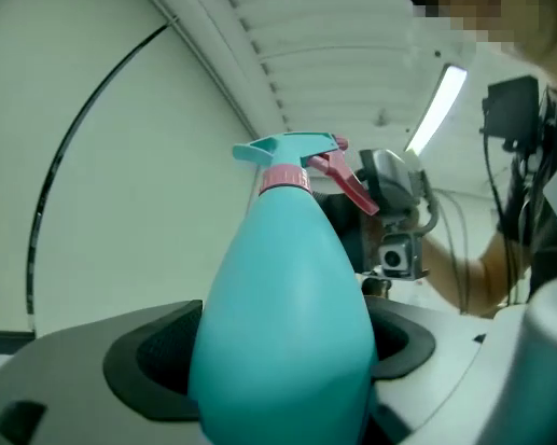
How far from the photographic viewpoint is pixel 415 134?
1.260 meters

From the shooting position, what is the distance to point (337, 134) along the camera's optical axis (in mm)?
2065

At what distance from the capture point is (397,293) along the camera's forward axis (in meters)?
2.115

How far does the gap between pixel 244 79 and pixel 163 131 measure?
919 mm

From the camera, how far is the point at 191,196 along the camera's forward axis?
3.862 ft

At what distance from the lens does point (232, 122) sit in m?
1.484

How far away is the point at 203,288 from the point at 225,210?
81.3 cm

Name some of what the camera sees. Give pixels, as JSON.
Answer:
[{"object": "bottle", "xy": [283, 309]}]

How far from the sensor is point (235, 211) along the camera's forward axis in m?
1.806

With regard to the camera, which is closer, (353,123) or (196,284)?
(196,284)

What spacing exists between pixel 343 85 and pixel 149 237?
2184mm

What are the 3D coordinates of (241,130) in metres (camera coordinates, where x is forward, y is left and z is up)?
(1.675, 0.412, 1.045)

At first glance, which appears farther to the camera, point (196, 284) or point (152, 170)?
point (196, 284)

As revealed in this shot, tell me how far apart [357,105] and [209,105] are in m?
1.566

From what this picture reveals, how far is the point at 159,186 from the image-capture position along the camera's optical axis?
2.979ft

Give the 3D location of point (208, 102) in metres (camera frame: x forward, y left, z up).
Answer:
(1.136, 0.595, 1.030)

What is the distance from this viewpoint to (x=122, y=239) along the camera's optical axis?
0.706 meters
